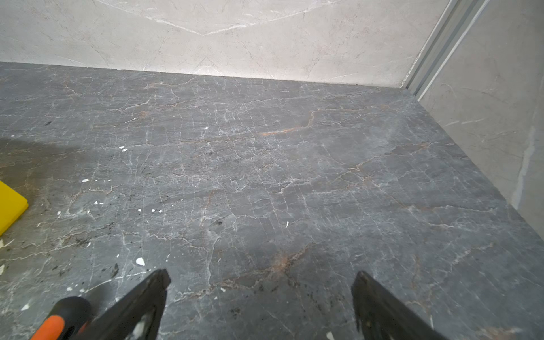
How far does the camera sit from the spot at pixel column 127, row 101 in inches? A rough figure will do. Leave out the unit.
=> 13
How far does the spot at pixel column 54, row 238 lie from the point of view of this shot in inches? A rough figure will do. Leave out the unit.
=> 7
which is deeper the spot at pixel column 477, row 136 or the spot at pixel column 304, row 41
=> spot at pixel column 304, row 41
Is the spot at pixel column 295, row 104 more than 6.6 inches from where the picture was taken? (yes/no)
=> yes
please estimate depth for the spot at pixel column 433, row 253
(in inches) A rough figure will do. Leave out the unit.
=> 7
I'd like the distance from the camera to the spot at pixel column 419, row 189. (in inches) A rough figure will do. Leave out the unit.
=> 9
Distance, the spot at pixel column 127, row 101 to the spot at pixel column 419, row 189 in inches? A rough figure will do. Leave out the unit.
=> 17
